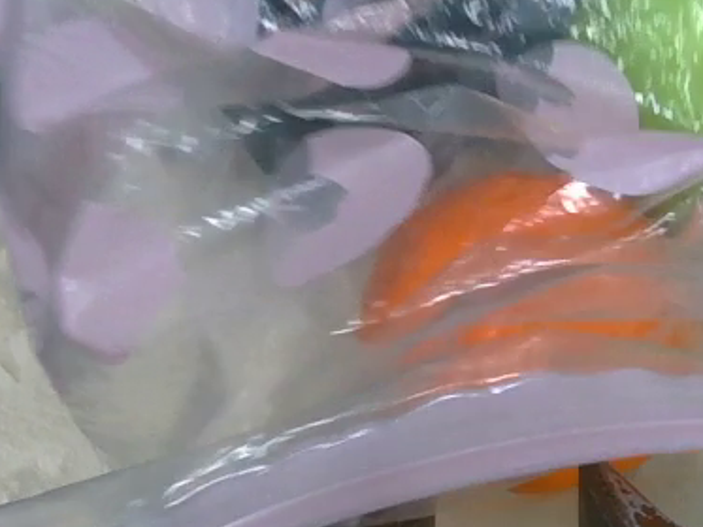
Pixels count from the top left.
1. How much distance separates the camera from the surface at (138, 441)?
Options: 14.8 centimetres | 66.9 centimetres | 24.5 centimetres | 40.5 centimetres
24.5 centimetres
2. I need to know if the surface at (16, 499) is closer than 10 centimetres to the camera.
Options: Yes | No
No
3. In this picture, how far from the camera is the surface at (664, 6)?
Options: 8.9 centimetres | 15.4 centimetres | 26.7 centimetres
15.4 centimetres
4. Am I right that the surface at (660, 72) is closer to the camera than the surface at (12, 360), or not?
Options: Yes | No
Yes
5. In three-dimensional space, how far apart are the surface at (185, 388) and the surface at (70, 467)?
Options: 9.8 centimetres | 4.7 centimetres
4.7 centimetres
